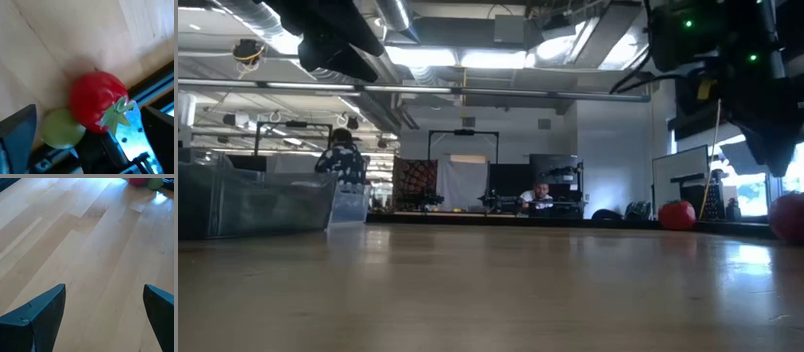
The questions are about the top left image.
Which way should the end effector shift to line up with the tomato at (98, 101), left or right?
Right.
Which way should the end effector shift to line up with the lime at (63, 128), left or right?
Left.
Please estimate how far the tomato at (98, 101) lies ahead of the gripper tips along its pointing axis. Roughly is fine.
Roughly 2 inches ahead of the tips.
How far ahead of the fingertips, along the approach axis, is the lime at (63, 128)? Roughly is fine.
Approximately 3 inches.
